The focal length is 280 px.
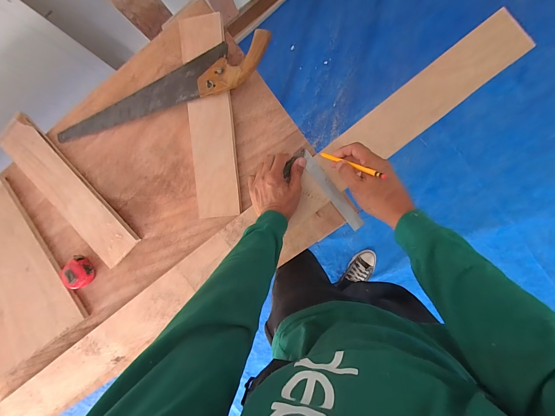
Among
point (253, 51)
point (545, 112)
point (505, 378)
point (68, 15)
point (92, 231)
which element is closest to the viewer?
point (505, 378)

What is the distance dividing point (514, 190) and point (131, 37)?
1.652 meters

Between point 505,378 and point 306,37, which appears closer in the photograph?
point 505,378

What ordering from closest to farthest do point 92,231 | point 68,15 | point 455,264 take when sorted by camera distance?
point 455,264
point 92,231
point 68,15

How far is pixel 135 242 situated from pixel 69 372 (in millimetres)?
353

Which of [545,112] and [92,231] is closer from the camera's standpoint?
[92,231]

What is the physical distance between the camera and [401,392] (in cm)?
26.0

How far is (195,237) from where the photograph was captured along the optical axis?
2.104 feet

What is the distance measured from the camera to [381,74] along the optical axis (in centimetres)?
120.2

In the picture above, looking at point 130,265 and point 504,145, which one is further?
point 504,145

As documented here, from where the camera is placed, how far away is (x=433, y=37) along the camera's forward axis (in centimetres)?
117.9

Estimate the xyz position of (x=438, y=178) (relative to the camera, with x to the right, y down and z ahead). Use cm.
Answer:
(70.8, -13.0, 121.5)

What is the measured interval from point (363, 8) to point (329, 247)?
1.085 metres

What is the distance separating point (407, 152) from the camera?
122.7 cm

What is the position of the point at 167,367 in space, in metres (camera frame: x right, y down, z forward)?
(-0.107, 0.154, 0.266)

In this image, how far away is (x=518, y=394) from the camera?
0.881 ft

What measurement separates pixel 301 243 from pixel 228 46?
0.464m

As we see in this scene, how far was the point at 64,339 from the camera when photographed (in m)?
0.690

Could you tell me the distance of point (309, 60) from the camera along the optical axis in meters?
1.260

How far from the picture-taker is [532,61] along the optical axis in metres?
1.102

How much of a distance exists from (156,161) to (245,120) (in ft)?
0.754

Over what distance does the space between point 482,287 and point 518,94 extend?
1246 mm

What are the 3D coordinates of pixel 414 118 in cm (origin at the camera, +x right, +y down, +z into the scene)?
(27.4, -18.0, 55.2)
